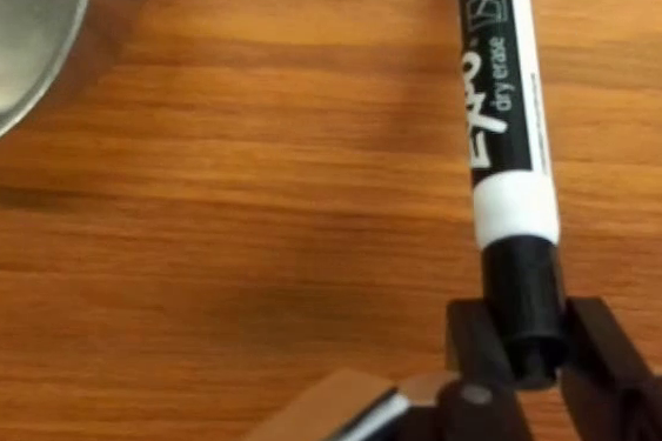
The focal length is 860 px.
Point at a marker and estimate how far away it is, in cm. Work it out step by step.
Position in the image: (516, 224)
Edge pixels: (470, 149), (547, 143)
Apparent size = √((547 - 470)² + (149 - 143)²) = 77 px
True size ≈ 1.6 cm
Depth = focal length × true size / apparent size = 860 × 1.6 / 77 = 17.9 cm
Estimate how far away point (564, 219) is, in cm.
26.1
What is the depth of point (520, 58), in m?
0.19
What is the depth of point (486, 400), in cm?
12.3
